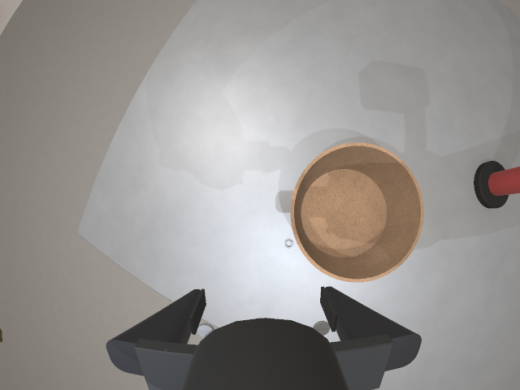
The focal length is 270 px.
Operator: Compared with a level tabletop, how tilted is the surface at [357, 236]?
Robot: 0°.
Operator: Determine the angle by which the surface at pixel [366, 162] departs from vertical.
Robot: 7°.
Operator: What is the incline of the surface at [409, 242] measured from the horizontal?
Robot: 88°.
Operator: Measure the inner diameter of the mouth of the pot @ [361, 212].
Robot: 165 mm.
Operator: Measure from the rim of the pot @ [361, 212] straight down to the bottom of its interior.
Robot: 107 mm.
